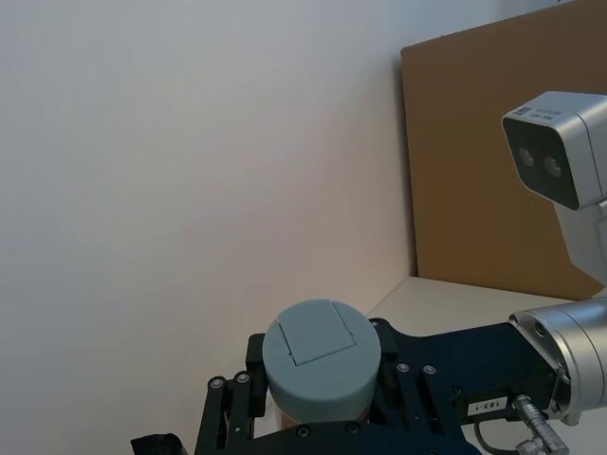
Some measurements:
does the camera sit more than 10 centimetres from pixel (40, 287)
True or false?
True.
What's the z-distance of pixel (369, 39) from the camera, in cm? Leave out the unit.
74.2
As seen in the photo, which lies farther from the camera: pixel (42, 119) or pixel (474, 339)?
pixel (42, 119)
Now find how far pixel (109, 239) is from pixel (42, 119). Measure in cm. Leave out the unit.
12.5
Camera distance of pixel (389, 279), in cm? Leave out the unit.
87.5
